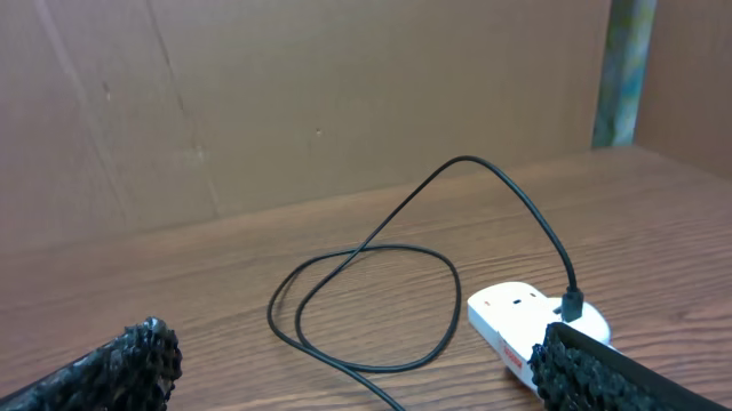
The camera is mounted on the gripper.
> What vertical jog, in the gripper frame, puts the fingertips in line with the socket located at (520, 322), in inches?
down 4.5
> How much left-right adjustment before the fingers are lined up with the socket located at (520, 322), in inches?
right 4.4
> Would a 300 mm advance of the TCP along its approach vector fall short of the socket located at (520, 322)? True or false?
False.
